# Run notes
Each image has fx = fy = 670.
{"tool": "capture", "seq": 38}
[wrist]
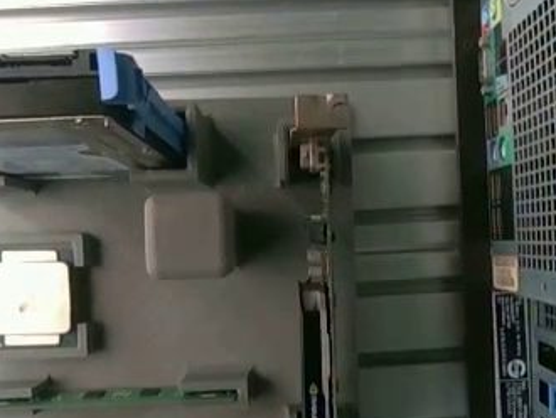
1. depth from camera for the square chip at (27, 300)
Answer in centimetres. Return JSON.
{"estimate_cm": 34.9}
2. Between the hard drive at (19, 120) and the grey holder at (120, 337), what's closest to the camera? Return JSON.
{"estimate": "hard drive"}
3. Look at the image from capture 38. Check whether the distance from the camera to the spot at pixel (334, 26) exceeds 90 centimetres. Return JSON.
{"estimate": false}
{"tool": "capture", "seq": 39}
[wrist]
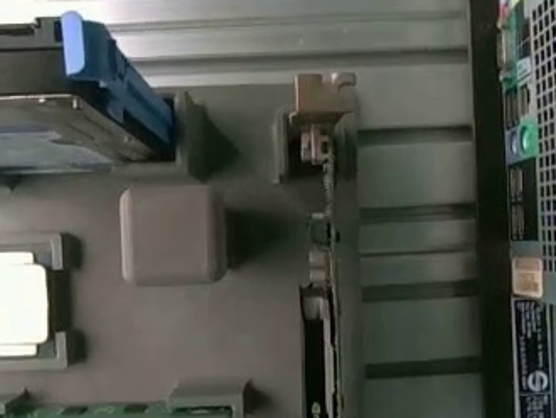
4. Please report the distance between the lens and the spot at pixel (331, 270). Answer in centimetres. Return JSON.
{"estimate_cm": 25.6}
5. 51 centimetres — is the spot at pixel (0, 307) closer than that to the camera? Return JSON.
{"estimate": true}
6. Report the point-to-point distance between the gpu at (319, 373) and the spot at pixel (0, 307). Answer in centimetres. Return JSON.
{"estimate_cm": 16.1}
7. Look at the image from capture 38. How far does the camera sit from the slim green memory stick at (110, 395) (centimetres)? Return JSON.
{"estimate_cm": 34.6}
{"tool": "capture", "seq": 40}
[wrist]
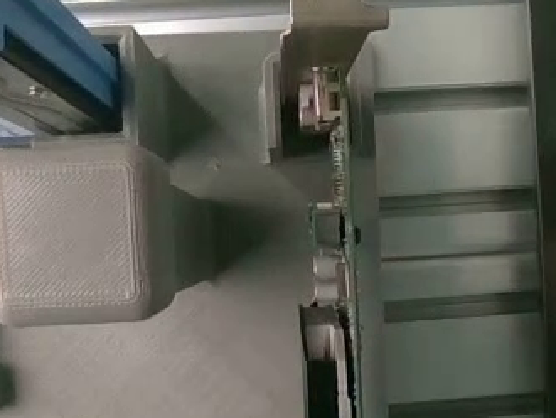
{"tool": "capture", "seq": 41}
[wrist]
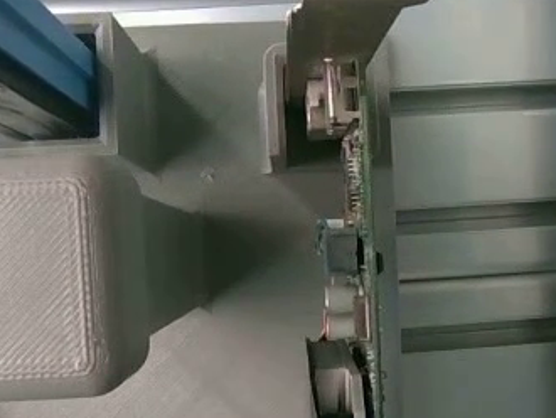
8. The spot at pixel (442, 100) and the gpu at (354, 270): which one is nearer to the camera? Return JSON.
{"estimate": "gpu at (354, 270)"}
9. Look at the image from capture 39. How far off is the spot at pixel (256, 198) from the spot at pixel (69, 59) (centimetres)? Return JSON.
{"estimate_cm": 16.7}
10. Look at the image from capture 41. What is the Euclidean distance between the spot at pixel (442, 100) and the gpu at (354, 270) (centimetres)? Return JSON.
{"estimate_cm": 10.0}
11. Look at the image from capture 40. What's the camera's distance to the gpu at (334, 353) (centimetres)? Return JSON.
{"estimate_cm": 17.0}
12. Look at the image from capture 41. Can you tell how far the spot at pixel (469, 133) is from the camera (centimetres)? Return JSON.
{"estimate_cm": 22.2}
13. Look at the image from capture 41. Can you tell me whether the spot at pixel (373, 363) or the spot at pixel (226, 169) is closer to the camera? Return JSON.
{"estimate": "spot at pixel (373, 363)"}
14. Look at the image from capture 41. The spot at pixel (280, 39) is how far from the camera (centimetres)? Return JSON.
{"estimate_cm": 22.2}
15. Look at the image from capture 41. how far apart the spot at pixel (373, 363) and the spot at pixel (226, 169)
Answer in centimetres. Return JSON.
{"estimate_cm": 9.9}
